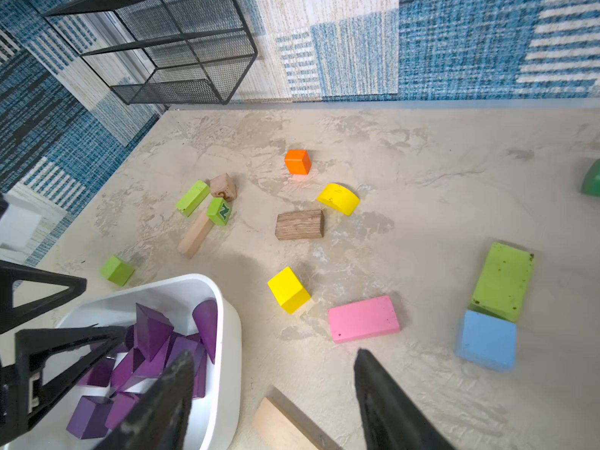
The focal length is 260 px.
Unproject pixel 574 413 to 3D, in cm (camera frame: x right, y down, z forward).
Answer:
(18.7, 12.1, 19.8)

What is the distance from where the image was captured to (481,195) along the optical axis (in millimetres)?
296

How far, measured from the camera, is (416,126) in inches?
14.65

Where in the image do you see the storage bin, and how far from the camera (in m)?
[230, 331], 0.251 m

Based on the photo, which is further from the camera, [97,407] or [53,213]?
[53,213]

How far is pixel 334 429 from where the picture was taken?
22.6 centimetres

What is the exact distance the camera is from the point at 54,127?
531mm

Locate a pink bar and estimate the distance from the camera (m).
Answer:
(364, 317), 0.250 m

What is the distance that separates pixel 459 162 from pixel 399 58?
17.8 cm

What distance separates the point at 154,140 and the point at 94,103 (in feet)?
0.561

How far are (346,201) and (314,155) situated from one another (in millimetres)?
110

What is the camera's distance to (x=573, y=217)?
261 millimetres

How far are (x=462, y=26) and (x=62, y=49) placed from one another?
30.08 inches

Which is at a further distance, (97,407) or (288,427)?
(97,407)

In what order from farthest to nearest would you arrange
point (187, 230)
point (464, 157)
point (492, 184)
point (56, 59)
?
point (56, 59) → point (187, 230) → point (464, 157) → point (492, 184)

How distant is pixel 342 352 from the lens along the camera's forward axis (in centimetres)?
25.5

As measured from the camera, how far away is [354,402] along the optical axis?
0.232m

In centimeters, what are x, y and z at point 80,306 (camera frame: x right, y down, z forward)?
(-28.1, 9.8, 30.0)

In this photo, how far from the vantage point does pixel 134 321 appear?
1.087ft
